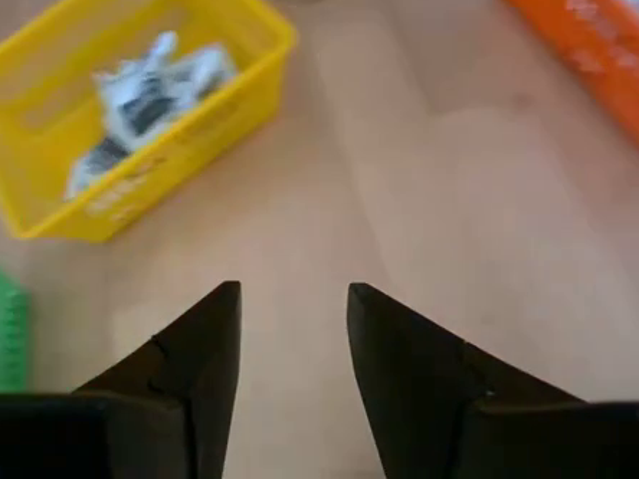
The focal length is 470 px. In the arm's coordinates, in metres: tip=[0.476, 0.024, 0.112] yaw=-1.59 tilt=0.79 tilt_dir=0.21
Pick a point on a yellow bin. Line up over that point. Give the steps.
Yellow bin: at (22, 98)
Where the gripper would land: (333, 366)
Gap right in the image ≈ -0.161 m
Gap up in the image ≈ 0.145 m
Image right, in the arm's axes = (cos(yaw), sin(yaw)) = (cos(-1.59), sin(-1.59)) = (-0.019, -1.000)
Image up, in the arm's axes = (-sin(yaw), cos(yaw)) = (1.000, -0.019)
Move = gap right × image right + gap up × image up = -0.161 × (-0.019, -1.000) + 0.145 × (1.000, -0.019) = (0.148, 0.158) m
New position = tip + move = (0.476, 0.024) + (0.148, 0.158) = (0.624, 0.182) m
Length of the move = √(0.148² + 0.158²) = 0.216 m
Lined up before moving (within 0.02 m)? 0.216 ≥ 0.02, so no
